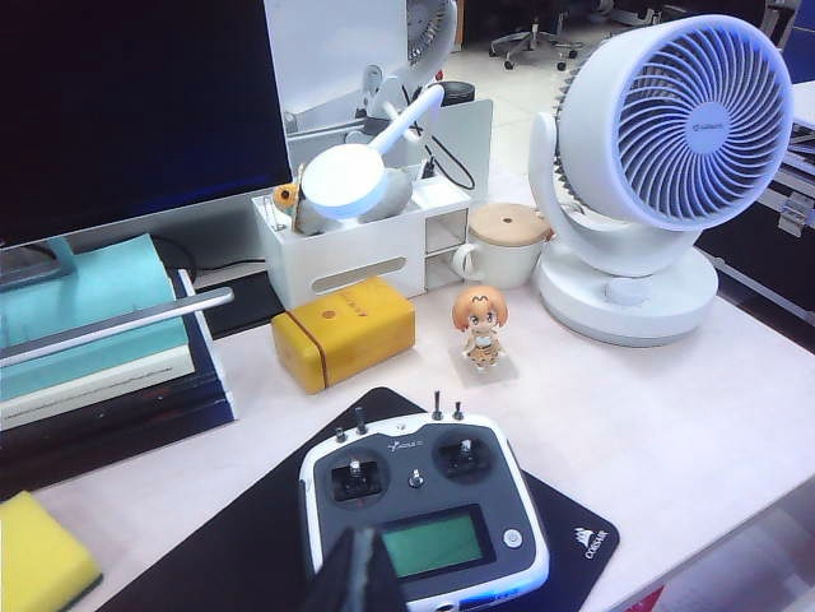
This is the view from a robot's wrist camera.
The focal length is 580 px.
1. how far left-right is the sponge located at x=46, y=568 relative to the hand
Left 26.4 centimetres.
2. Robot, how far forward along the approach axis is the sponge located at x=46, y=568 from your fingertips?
20.9 centimetres.
